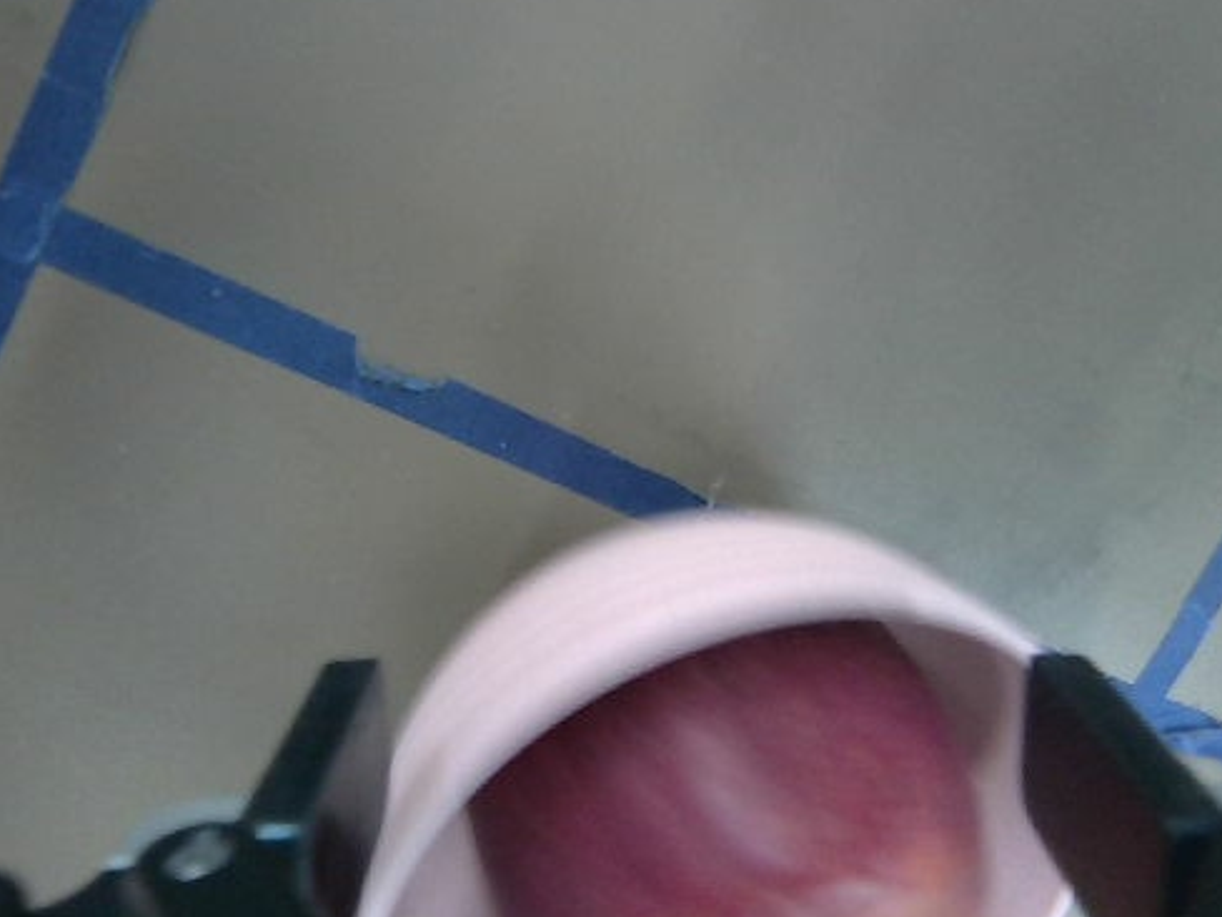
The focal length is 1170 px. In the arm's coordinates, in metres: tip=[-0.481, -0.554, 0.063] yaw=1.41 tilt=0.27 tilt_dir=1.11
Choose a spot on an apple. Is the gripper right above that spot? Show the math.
Apple: pixel (737, 843)
Where the gripper would land: (667, 648)
Offset right in the image ≈ 0.006 m
Offset up in the image ≈ -0.024 m
Image right, in the arm's axes = (cos(yaw), sin(yaw)) = (cos(1.41), sin(1.41)) = (0.160, 0.987)
Image up, in the arm's axes = (-sin(yaw), cos(yaw)) = (-0.987, 0.160)
Move = offset right * image right + offset up * image up = 0.006 * (0.160, 0.987) + (-0.024) * (-0.987, 0.160) = (0.025, 0.002) m
Goal = tip + move = (-0.481, -0.554) + (0.025, 0.002) = (-0.456, -0.552) m
Distance to move = sqrt(0.025^2 + 0.002^2) = 0.025 m
Lined up (within 0.02 m)? 0.025 >= 0.02, so no
